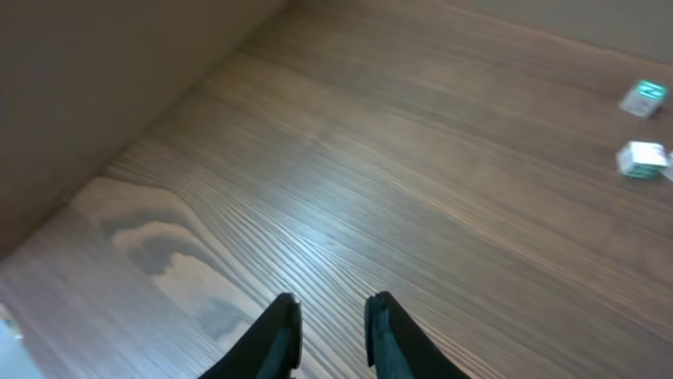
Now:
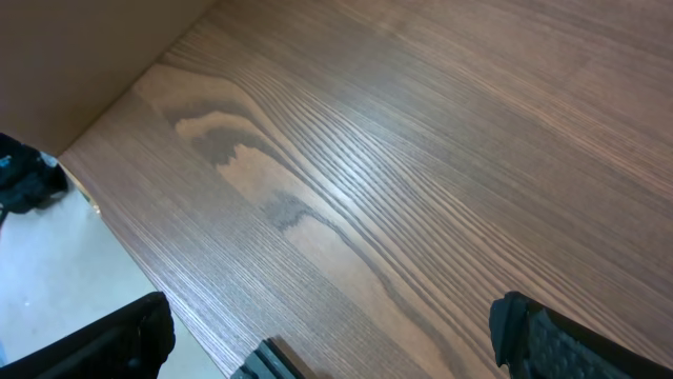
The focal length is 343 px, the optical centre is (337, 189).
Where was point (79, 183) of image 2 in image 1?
[3, 307]
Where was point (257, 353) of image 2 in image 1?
out of view
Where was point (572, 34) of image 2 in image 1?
[464, 137]
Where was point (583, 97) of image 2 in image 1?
[479, 191]
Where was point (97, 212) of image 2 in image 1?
[18, 337]
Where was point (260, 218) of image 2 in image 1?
[195, 329]
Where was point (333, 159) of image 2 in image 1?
[267, 263]
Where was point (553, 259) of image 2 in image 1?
[471, 345]
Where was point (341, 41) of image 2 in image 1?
[271, 150]
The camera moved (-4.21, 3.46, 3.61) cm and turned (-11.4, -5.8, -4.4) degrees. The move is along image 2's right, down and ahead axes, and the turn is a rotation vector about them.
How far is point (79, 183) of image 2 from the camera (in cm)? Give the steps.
Same point in image 1: (3, 307)
Lens distortion: small
With the camera's turn undone = (3, 307) rotated by (11.4, 5.8, 4.4) degrees = (71, 207)
Shift in y = 207 - 183 = 24 px
Pixels from centre = 207 - 189 = 18 px
Depth = (focal length * move down - pixels from centre * move ahead) / shift = (343 * 3.46 - 18 * 3.61) / 24 = (1186.78 - 64.98) / 24 = 1121.8 / 24 = 46.7 cm
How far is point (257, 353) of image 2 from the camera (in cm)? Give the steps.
Same point in image 1: out of view, so can't triangulate
Estimated depth: about 33.0 cm
